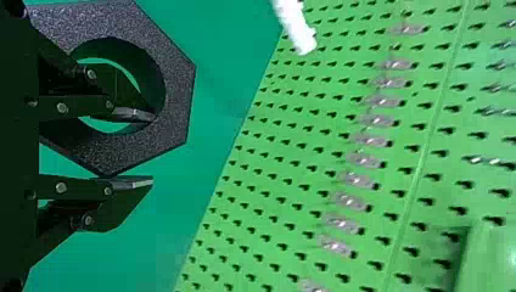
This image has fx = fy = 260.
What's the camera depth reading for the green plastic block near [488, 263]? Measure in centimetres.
42.3

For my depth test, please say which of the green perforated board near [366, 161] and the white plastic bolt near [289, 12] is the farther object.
green perforated board

